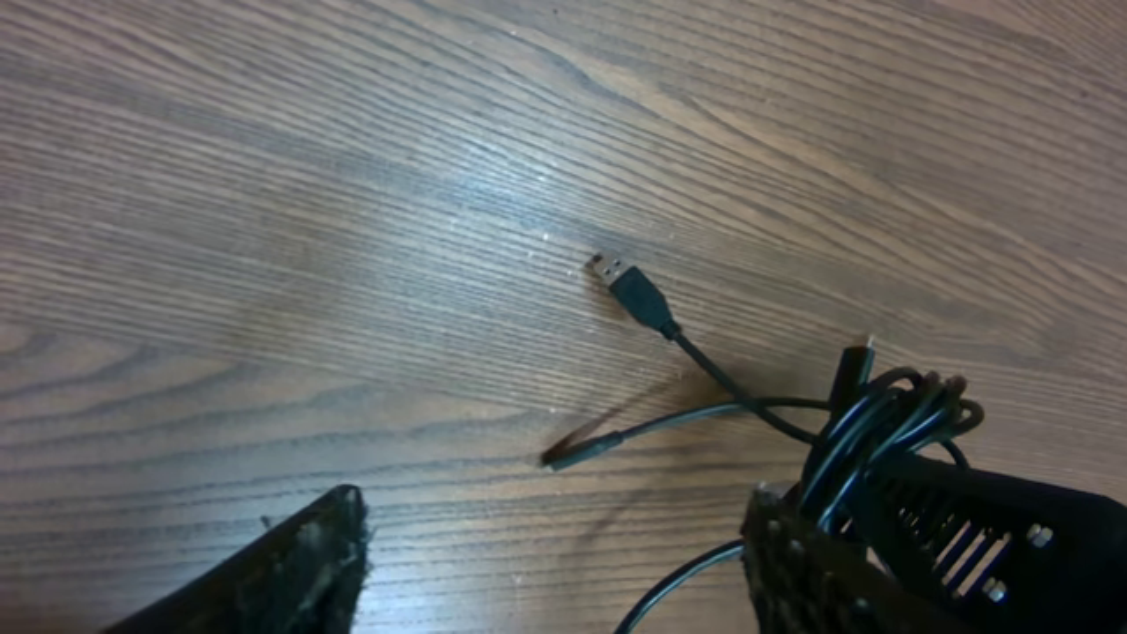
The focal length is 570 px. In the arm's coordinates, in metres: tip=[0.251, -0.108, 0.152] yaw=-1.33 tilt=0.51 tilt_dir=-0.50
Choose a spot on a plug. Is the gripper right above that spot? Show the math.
Plug: pixel (615, 279)
Going straight down, the gripper lands at: (428, 364)
Error right in the picture ~ 0.086 m
Error up in the picture ~ 0.037 m
Picture right, in the arm's axes = (cos(yaw), sin(yaw)) = (cos(-1.33), sin(-1.33)) = (0.238, -0.971)
Picture up, in the arm's axes = (-sin(yaw), cos(yaw)) = (0.971, 0.238)
Move = error right * picture right + error up * picture up = 0.086 * (0.238, -0.971) + 0.037 * (0.971, 0.238) = (0.056, -0.075) m
Goal = tip + move = (0.251, -0.108) + (0.056, -0.075) = (0.307, -0.183) m
Length of the move = sqrt(0.056**2 + (-0.075)**2) = 0.094 m
Lined up (within 0.02 m)? 0.094 >= 0.02, so no
